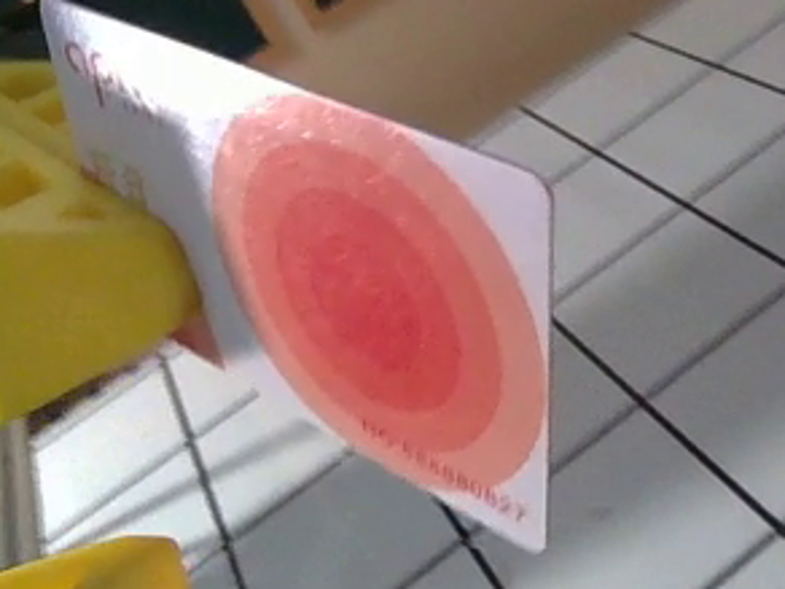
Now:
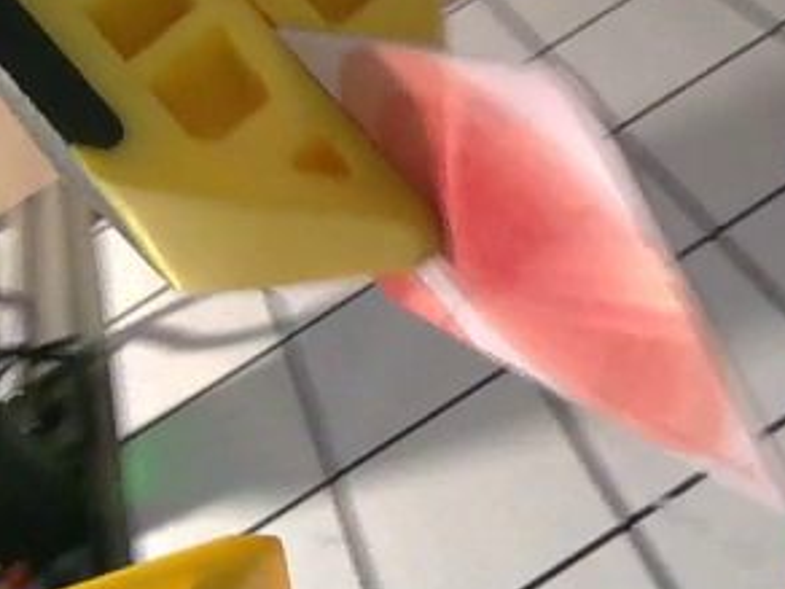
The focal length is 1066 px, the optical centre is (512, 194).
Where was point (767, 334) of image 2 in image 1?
[698, 499]
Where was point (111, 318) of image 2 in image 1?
[47, 537]
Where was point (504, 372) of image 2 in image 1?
[444, 557]
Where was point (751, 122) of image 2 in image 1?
[668, 293]
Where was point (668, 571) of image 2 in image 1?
out of view
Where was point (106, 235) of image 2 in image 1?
[41, 453]
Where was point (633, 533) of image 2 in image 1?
out of view
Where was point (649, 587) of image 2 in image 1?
out of view
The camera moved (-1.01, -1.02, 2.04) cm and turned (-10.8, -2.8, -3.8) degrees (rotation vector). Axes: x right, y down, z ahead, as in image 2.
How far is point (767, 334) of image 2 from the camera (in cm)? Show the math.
Match in image 1: (698, 499)
Lens distortion: small
With the camera's turn undone = (698, 499) rotated by (10.8, 2.8, 3.8) degrees = (731, 305)
Disparity in x = 731 - 767 = -36 px
Pixels from centre = 731 - 512 = 219 px
Depth = (focal length · move right - pixels from centre · move ahead) / disparity = (1066 · (-1.01) - 219 · 2.04) / (-36) = (-1076.66 - 446.76) / (-36) = -1523.42 / (-36) = 42.3 cm
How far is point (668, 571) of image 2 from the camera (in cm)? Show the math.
Match in image 1: out of view, so can't triangulate
Estimated depth ≈ 37.2 cm
